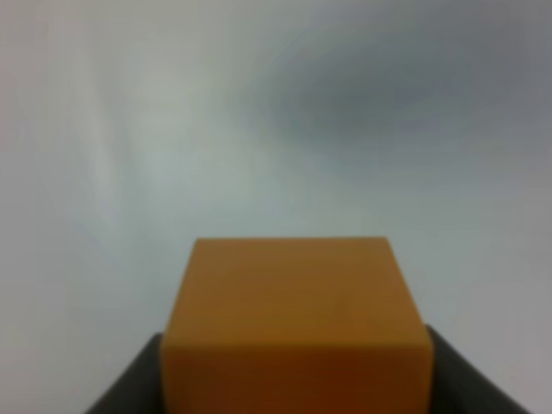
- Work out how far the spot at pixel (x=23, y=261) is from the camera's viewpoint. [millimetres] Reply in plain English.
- From the lens, the spot at pixel (x=23, y=261) is about 294 millimetres away.
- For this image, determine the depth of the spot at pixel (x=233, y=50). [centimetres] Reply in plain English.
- The spot at pixel (x=233, y=50) has a depth from the camera of 25.9 centimetres.
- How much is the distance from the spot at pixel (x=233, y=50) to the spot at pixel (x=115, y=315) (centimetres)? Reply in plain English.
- The 3D distance between the spot at pixel (x=233, y=50) and the spot at pixel (x=115, y=315) comes to 13.7 centimetres.
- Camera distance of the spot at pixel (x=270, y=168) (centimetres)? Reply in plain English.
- In camera coordinates, the spot at pixel (x=270, y=168) has a depth of 27.2 centimetres.
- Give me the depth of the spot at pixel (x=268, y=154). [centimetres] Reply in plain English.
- From the lens, the spot at pixel (x=268, y=154) is about 27.0 centimetres away.
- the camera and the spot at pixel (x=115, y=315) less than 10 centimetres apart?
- Nope.
